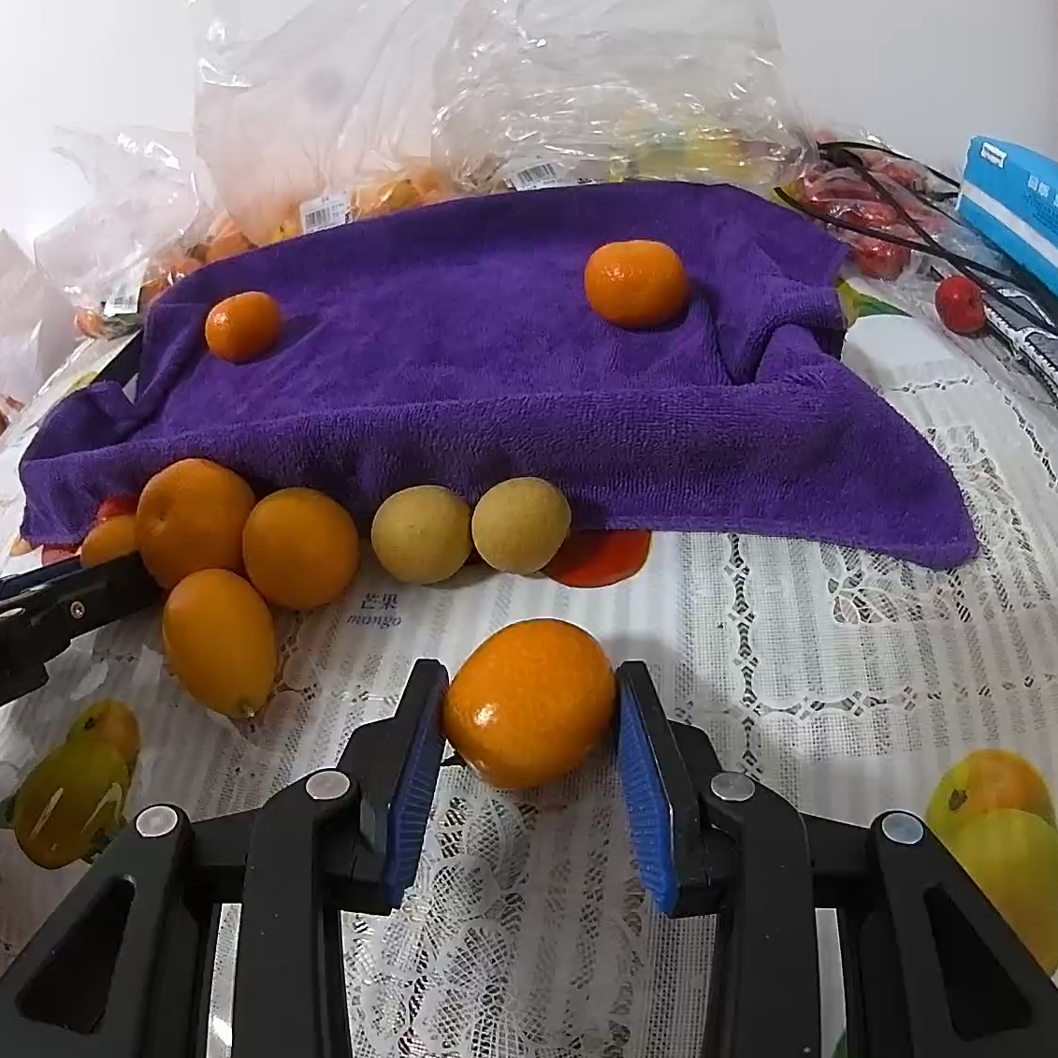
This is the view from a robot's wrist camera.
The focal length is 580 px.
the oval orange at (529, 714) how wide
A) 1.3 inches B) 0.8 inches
A)
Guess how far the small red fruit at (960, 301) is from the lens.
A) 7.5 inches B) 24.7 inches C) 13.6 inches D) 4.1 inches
A)
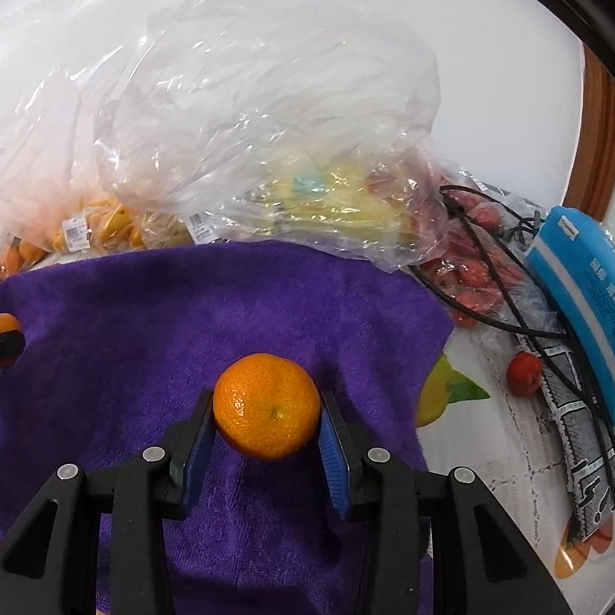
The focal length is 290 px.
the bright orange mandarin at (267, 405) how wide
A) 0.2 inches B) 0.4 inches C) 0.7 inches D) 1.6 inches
D)
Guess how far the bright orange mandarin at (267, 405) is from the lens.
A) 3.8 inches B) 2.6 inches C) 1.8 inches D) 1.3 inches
A)
